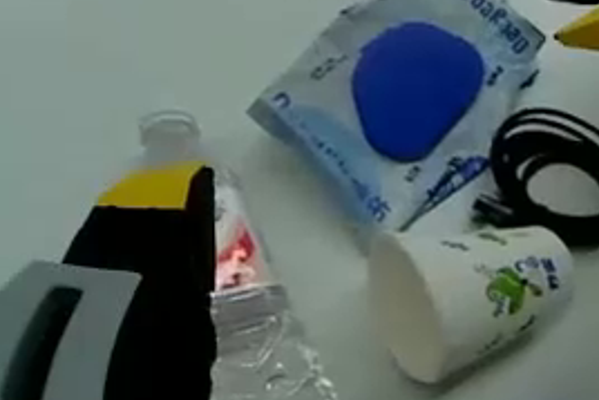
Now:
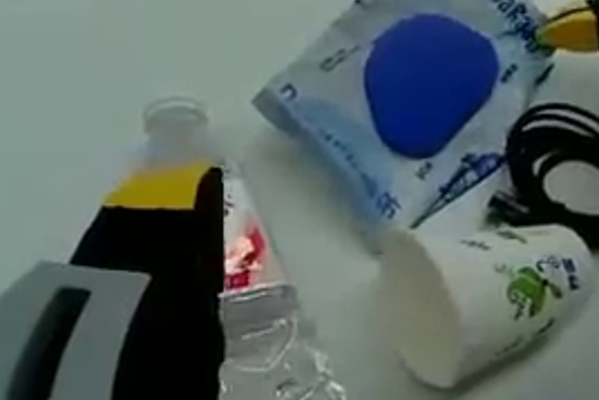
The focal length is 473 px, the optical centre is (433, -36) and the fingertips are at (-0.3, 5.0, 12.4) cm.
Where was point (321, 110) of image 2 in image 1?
[313, 118]
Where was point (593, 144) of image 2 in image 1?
[578, 147]
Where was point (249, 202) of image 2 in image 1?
[240, 207]
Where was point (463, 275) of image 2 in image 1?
[444, 276]
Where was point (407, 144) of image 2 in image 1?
[395, 149]
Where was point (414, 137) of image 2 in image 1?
[402, 142]
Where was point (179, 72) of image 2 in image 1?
[173, 84]
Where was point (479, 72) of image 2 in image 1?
[464, 77]
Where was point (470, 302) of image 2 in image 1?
[451, 302]
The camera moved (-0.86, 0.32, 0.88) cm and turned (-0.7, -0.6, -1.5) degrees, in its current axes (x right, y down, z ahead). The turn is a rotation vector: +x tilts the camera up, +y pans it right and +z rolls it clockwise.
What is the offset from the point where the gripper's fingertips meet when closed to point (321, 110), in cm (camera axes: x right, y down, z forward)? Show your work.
Same point in image 1: (313, 118)
Lens distortion: too large to triangulate
Estimated depth ≈ 23.6 cm
Right of the camera ≈ -5.9 cm
Down from the camera ≈ 7.7 cm
Offset = (right, down, depth) - fingertips = (-5.9, 7.7, 23.6) - (-0.3, 5.0, 12.4) = (-5.6, 2.7, 11.2) cm
Between the fingers? no
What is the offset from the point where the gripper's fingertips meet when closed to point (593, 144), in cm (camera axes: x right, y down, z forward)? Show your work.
Same point in image 1: (578, 147)
Lens distortion: too large to triangulate
Estimated depth ≈ 30.8 cm
Right of the camera ≈ 11.5 cm
Down from the camera ≈ 12.9 cm
Offset = (right, down, depth) - fingertips = (11.5, 12.9, 30.8) - (-0.3, 5.0, 12.4) = (11.8, 7.9, 18.4) cm
Between the fingers? no
